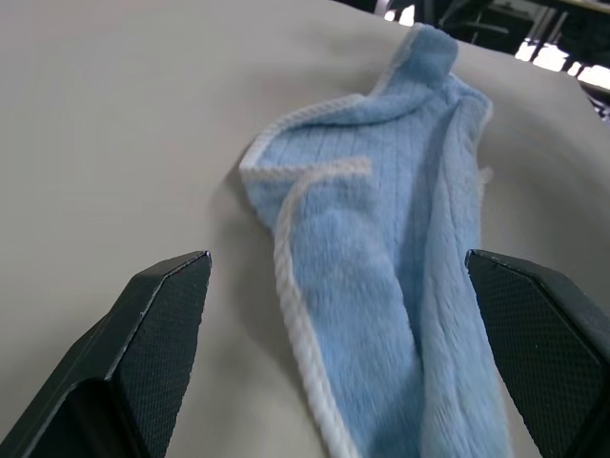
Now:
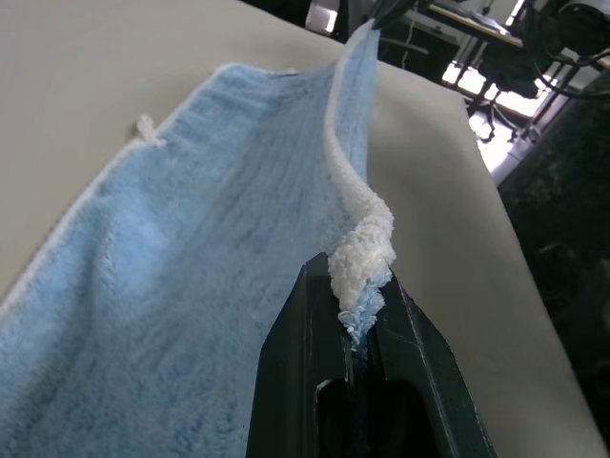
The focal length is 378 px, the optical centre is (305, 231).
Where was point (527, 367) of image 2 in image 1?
out of view
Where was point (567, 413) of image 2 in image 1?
out of view
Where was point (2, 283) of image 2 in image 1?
hidden
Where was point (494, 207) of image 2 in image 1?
out of view
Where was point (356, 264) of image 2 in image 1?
moved
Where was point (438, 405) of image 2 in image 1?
on the gripper
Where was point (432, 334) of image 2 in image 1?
on the gripper
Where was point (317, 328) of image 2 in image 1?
on the gripper
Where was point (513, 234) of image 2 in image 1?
out of view
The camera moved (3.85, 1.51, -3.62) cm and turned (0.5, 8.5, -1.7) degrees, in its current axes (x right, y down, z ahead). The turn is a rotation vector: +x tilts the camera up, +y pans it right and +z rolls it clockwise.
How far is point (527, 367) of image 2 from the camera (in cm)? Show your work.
In image 1: out of view, so can't triangulate
Depth by eye ~ 23.6 cm
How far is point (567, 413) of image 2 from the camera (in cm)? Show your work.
In image 1: out of view, so can't triangulate
Depth by eye ~ 21.9 cm
